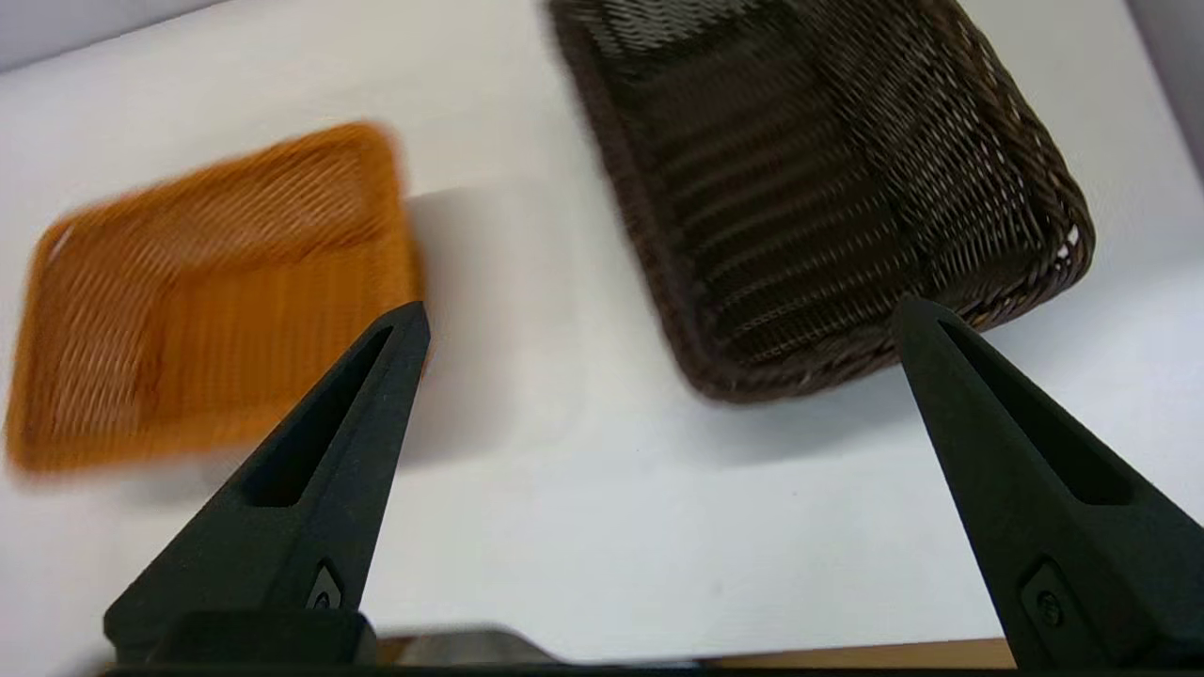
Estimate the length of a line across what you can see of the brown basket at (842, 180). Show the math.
Real size ≈ 20.2 cm
Edges: (625, 217), (1009, 77)
Size in pixels = sqrt((1009 - 625)^2 + (217 - 77)^2) = 409 px
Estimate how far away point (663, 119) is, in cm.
42.6
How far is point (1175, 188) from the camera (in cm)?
34.6
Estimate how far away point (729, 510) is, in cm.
35.8
